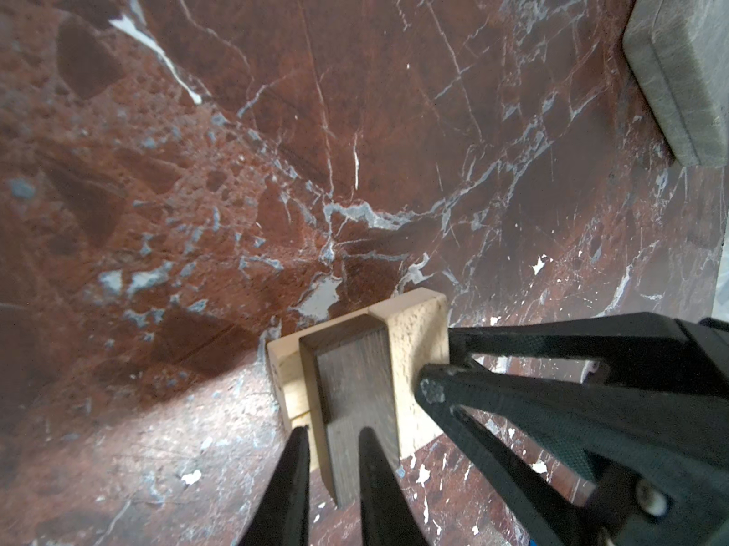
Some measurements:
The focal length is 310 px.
Tell me the distance from the viewpoint to pixel (592,51).
=> 8.2 inches.
Of the two, pixel (141,75) and pixel (286,224), which is closest to the camera?
=> Pixel (141,75).
Need depth of the dark brown bar @ (353,378) from the camera.
=> 4.2 inches.
